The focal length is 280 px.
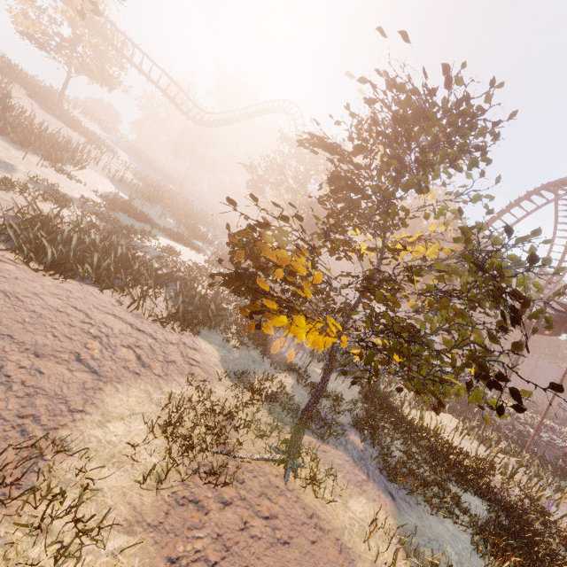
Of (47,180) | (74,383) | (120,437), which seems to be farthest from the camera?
(47,180)

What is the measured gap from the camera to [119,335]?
6.97 meters

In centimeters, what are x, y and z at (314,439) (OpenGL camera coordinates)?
(82, -421, -764)

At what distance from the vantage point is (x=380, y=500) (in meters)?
6.46

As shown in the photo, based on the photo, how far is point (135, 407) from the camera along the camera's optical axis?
554 cm

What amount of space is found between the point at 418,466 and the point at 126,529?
8.30 meters

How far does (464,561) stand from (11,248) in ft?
40.5

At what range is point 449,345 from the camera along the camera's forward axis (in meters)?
4.56

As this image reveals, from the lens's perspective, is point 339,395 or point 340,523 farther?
point 339,395

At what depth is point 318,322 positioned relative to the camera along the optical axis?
12.4 feet

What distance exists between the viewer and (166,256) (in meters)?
16.0

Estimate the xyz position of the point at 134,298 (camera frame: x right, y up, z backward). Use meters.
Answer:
(-4.60, -0.45, -8.74)

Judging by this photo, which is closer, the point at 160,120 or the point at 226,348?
the point at 226,348

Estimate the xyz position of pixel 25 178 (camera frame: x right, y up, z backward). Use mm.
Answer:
(-12120, 4927, -13305)

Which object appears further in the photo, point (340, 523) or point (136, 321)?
point (136, 321)

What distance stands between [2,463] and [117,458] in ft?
4.71

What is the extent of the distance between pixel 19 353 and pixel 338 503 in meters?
6.67

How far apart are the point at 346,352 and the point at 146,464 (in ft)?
12.3

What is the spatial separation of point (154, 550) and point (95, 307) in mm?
5592

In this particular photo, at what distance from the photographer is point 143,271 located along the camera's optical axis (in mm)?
10617

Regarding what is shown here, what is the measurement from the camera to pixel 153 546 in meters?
3.65

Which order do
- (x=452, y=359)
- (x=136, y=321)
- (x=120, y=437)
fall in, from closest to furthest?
(x=452, y=359) < (x=120, y=437) < (x=136, y=321)

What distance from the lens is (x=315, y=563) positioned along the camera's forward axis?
438 cm
